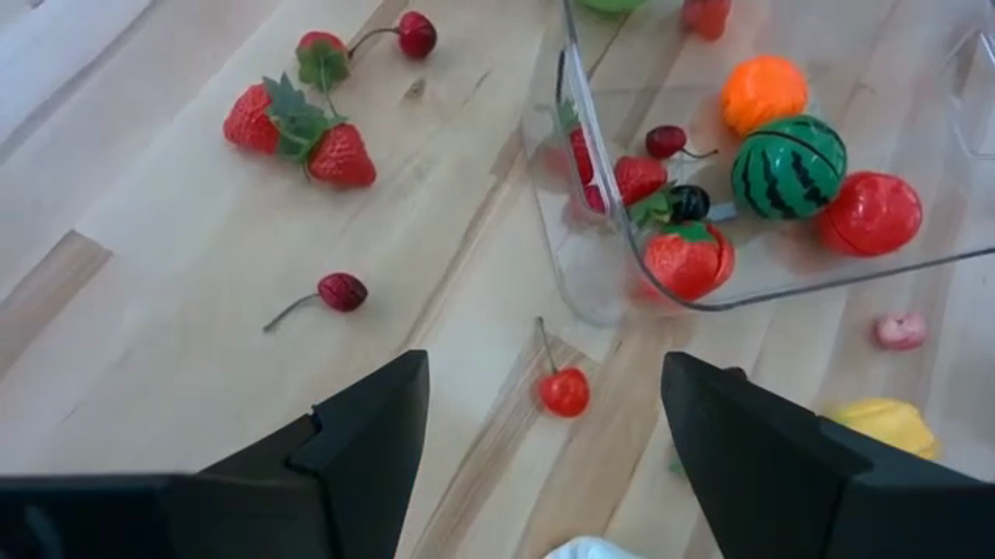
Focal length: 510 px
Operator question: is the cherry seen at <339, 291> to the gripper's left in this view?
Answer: Yes.
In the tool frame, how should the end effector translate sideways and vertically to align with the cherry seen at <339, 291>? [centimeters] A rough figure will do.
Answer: You'd move 9 cm left and 3 cm down.
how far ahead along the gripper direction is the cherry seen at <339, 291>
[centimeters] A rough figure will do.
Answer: That'd be 13 cm.
